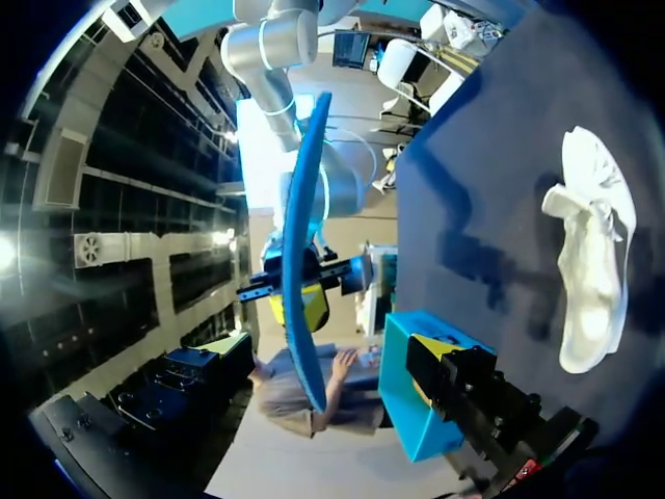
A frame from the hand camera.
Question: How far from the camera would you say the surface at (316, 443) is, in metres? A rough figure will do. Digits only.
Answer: 1.45

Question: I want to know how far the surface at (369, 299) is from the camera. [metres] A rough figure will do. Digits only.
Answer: 1.76

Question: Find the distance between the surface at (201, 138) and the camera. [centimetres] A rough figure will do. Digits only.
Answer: 390

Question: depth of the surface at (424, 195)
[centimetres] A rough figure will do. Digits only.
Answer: 69

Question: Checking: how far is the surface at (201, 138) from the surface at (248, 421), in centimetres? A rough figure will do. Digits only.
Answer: 536

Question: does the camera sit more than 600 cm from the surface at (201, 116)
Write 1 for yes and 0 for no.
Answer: 0

